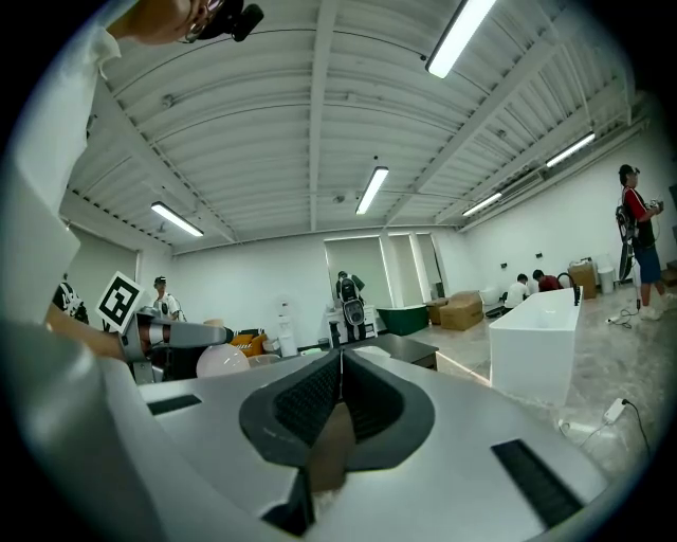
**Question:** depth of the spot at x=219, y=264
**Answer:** 3.35 metres

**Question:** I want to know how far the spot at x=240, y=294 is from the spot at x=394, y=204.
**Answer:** 4.17 metres

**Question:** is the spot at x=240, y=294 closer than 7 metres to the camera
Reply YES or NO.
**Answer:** YES

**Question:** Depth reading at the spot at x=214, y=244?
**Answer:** 3.25 metres

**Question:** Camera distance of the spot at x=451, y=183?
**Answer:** 2.71 metres

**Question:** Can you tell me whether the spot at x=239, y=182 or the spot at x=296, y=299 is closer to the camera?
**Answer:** the spot at x=239, y=182

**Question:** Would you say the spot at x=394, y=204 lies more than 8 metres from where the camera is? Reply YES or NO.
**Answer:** NO

